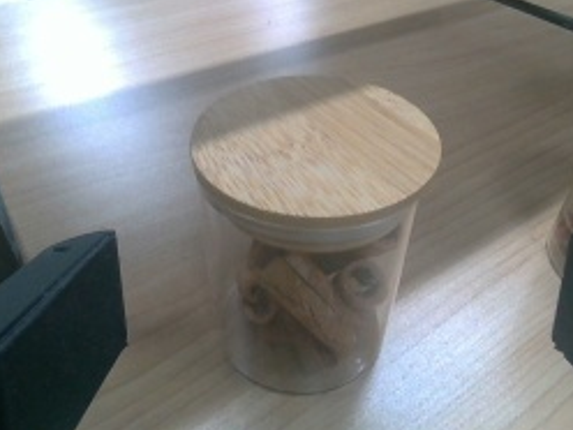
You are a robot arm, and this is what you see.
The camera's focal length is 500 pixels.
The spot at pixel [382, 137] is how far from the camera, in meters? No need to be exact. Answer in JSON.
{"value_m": 0.14}

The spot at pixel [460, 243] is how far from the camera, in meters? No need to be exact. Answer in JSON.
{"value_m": 0.22}

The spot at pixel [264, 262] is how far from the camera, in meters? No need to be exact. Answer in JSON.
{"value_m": 0.13}

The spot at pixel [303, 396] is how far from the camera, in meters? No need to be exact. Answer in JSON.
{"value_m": 0.17}

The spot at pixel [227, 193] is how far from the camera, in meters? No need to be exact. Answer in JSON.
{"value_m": 0.12}

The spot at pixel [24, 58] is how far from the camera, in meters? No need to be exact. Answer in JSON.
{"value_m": 0.35}

